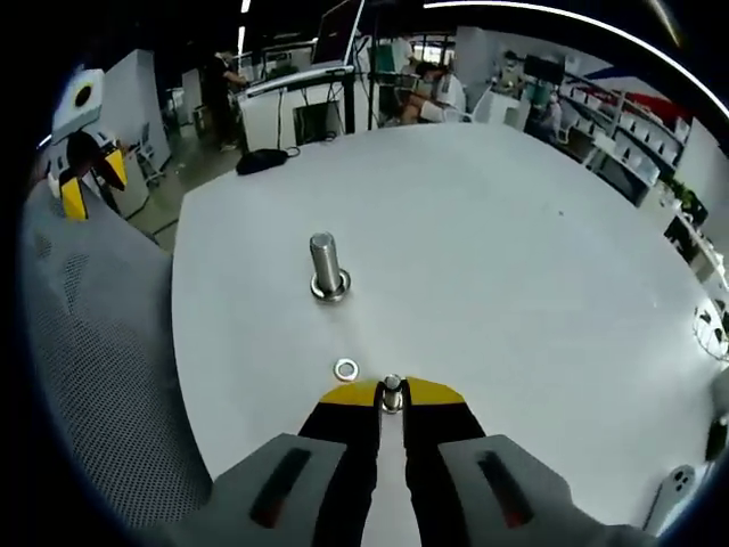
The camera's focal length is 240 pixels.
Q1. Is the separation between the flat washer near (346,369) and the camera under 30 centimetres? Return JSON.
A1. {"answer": true}

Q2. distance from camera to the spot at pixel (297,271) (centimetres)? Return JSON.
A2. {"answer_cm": 24.0}

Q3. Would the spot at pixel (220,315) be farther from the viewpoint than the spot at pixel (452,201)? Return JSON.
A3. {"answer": false}

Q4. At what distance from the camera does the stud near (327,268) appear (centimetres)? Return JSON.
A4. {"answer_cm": 18.4}

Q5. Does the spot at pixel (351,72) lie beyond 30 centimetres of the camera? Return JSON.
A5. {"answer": true}

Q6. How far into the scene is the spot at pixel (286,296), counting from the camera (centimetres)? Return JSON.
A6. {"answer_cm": 21.9}

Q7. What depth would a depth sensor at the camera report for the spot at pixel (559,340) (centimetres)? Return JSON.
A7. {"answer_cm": 19.1}

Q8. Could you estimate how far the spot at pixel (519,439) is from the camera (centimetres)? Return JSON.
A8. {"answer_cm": 13.5}

